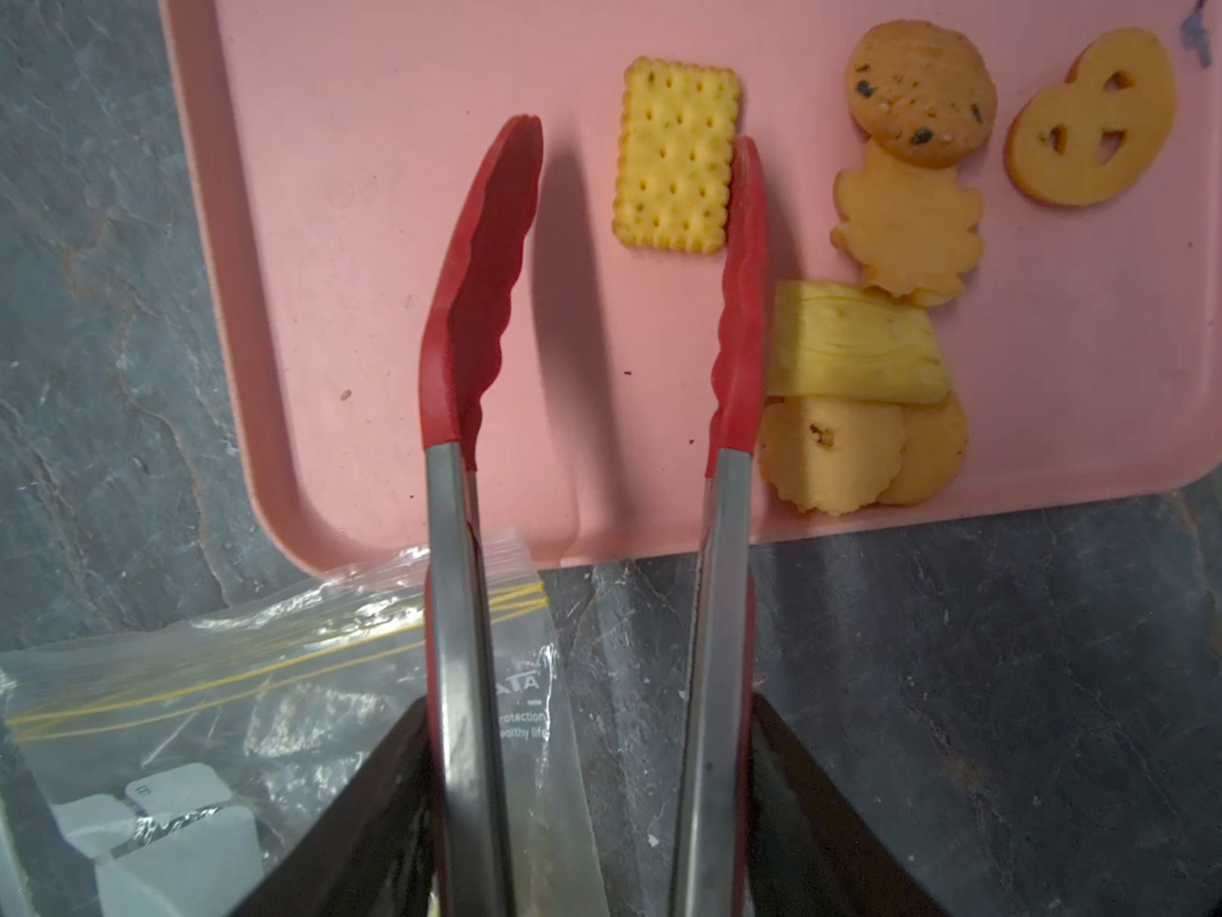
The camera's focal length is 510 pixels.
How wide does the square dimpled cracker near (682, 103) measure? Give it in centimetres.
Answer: ~3.1 cm
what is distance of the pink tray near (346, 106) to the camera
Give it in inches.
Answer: ~5.9 in
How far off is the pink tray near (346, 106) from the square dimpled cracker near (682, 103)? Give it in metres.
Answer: ~0.097 m
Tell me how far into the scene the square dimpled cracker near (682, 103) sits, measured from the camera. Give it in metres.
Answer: ~0.141 m
